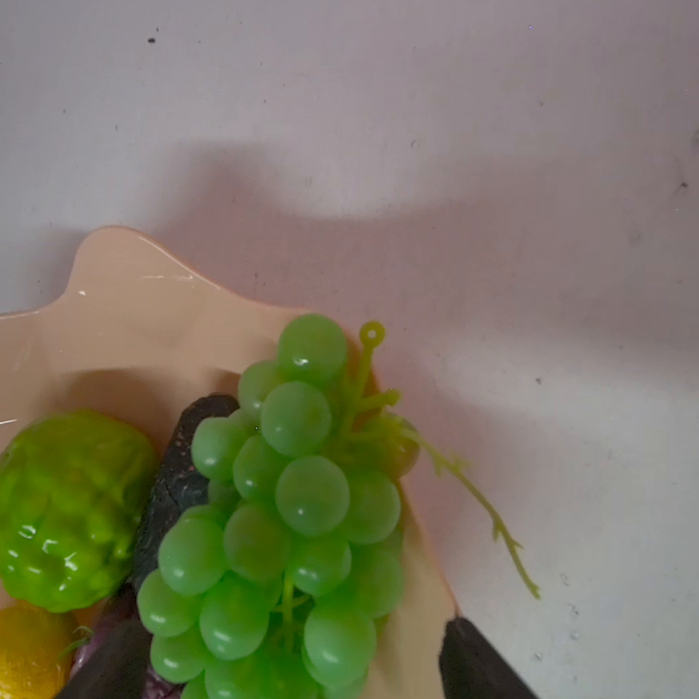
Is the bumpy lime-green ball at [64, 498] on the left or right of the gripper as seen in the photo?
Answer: Left
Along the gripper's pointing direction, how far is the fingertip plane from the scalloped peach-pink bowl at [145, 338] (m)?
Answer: 0.124 m
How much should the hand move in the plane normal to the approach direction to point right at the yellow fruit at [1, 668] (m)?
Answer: Left by 0.114 m, down by 0.086 m
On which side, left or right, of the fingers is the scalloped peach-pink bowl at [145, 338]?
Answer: Left
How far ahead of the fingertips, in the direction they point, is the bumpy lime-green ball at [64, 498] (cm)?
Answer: 7.1 cm
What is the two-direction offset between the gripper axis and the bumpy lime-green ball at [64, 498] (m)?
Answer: Left by 0.083 m, down by 0.023 m
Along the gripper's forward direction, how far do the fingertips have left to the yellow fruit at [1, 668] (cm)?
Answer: 5.3 cm
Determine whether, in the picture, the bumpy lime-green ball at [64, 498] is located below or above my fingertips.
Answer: Above
